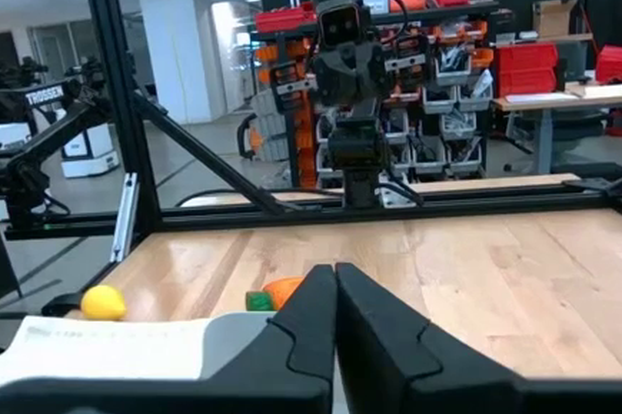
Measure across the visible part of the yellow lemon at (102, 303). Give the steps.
Physical size ≈ 4.7 cm
Edge pixels: (80, 303), (123, 303)
Size in pixels = 123 − 80 = 43 px
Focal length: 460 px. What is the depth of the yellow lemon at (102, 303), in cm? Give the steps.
Distance from the camera = focal length × physical size ÷ size in pixels = 460 × 4.7 ÷ 43 = 50.3 cm
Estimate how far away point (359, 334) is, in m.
0.078
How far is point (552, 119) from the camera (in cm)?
250.2
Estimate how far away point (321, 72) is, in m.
0.509
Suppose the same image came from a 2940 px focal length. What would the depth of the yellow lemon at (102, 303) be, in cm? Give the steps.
Distance from the camera = focal length × physical size ÷ size in pixels = 2940 × 4.7 ÷ 43 = 321.3 cm
